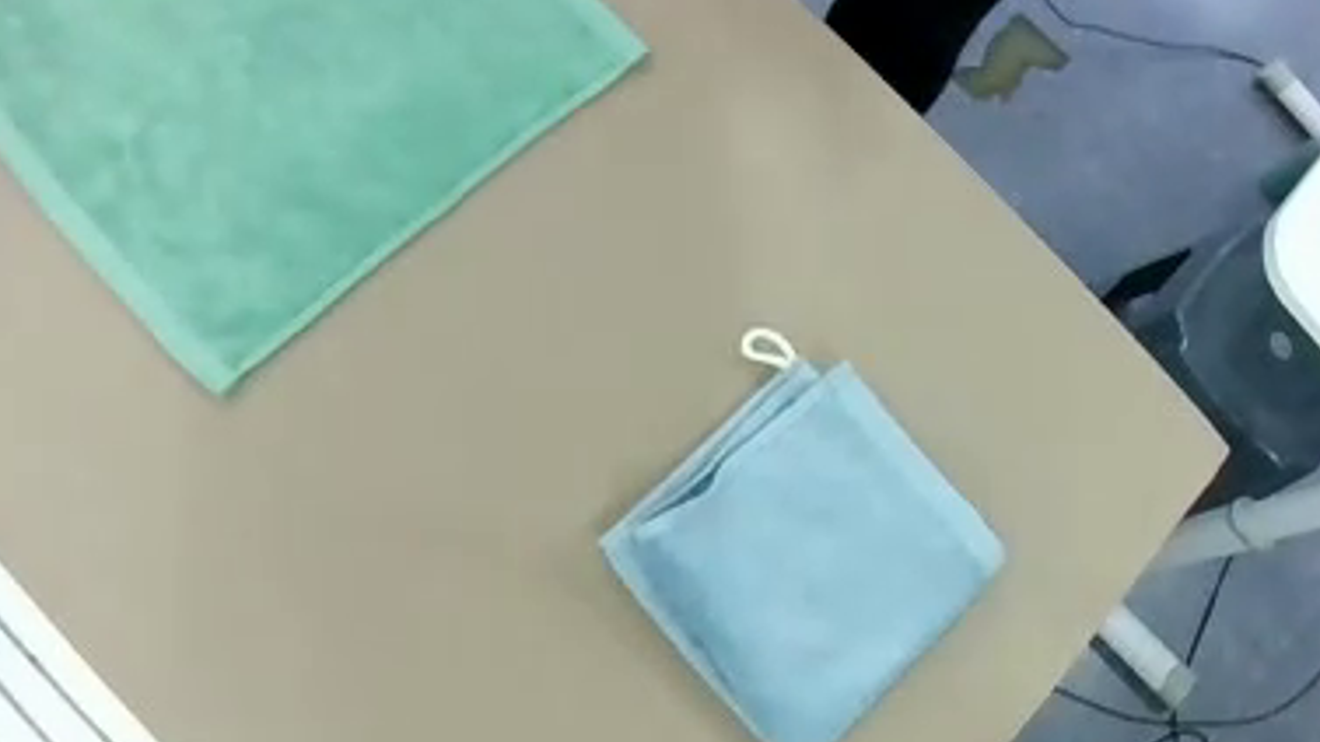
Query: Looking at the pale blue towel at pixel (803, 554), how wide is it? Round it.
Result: 0.18 m
